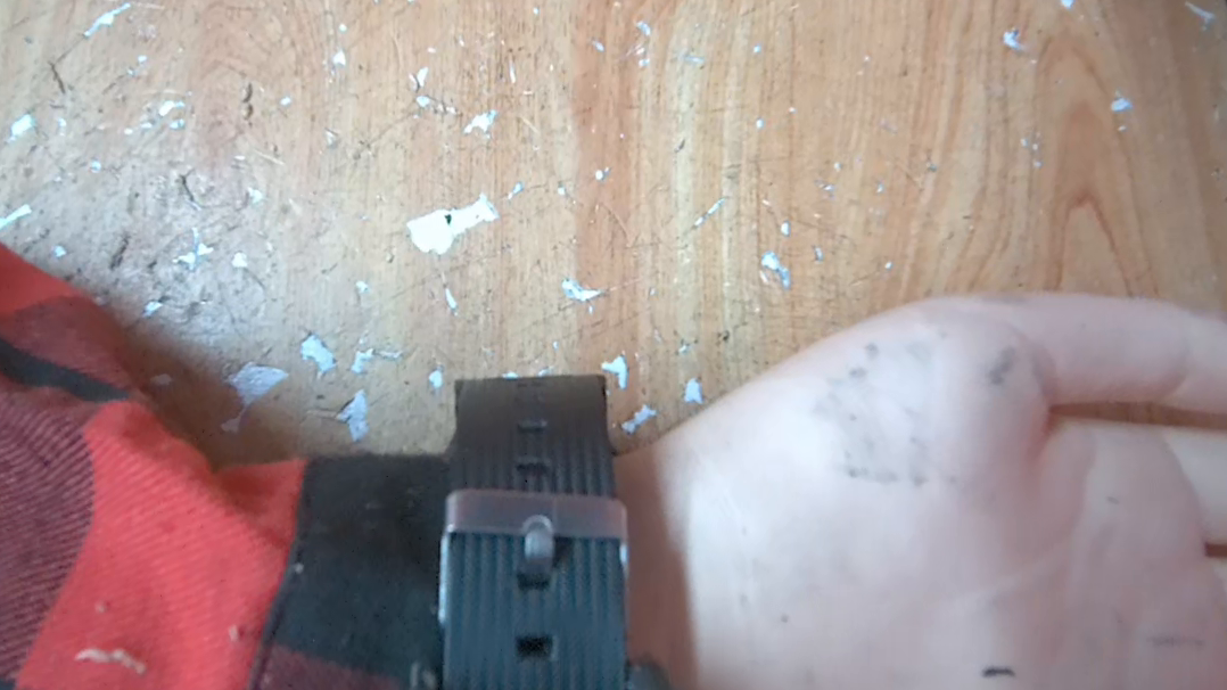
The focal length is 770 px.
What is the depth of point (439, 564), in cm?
10.2
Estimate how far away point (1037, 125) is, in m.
0.181
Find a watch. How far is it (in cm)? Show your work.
Position in the image: (532, 564)
Edge pixels: (443, 658), (625, 658)
Size in the image = 625 - 443 = 182 px
True size ≈ 2.1 cm
Depth = focal length · true size / size in the image = 770 · 2.1 / 182 = 8.9 cm
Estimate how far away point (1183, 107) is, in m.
0.182
